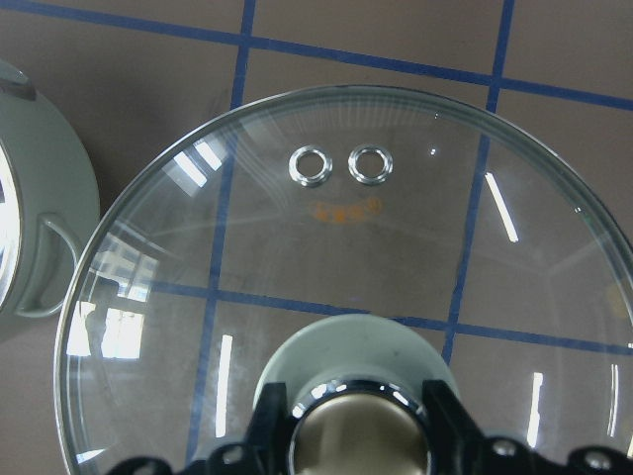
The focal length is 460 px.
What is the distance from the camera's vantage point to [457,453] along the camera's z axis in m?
0.110

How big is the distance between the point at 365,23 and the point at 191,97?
0.172 m

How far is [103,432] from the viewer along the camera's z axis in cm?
20.2

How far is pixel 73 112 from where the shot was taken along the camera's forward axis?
0.417m

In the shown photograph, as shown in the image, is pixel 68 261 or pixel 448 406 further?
pixel 68 261

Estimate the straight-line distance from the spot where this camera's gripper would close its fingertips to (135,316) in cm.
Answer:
11.7

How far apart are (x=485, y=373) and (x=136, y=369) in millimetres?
317

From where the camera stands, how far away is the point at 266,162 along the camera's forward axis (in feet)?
0.704

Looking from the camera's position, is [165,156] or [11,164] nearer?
[165,156]

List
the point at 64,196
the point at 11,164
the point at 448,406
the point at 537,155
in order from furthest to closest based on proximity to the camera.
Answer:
the point at 64,196 > the point at 11,164 > the point at 537,155 > the point at 448,406

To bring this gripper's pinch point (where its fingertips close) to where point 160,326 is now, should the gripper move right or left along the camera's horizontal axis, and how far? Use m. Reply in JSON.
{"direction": "left", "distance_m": 0.093}

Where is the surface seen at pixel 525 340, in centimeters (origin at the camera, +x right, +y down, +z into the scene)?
(17.5, 9.2, 39.3)

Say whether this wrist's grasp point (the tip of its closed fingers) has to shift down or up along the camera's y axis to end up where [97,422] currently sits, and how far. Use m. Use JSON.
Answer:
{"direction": "down", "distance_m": 0.023}

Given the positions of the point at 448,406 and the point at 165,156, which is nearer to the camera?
the point at 448,406

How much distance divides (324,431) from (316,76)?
354 millimetres

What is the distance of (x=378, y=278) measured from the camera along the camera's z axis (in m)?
0.395

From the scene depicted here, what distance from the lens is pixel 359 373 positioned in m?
0.136

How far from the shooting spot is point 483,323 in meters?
0.449

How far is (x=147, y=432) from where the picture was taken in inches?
8.56

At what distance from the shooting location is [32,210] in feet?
0.989

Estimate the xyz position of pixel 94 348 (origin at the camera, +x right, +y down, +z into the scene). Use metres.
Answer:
(-0.102, 0.051, 0.203)

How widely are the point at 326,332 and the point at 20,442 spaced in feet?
1.508

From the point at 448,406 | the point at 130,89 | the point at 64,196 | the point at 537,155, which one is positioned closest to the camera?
the point at 448,406

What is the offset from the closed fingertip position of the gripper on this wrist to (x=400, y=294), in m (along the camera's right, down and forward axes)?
(0.056, -0.009, 0.232)

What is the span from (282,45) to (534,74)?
23.5cm

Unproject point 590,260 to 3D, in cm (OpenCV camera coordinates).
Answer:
(11.6, 1.1, 19.7)

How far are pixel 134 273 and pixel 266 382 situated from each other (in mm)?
97
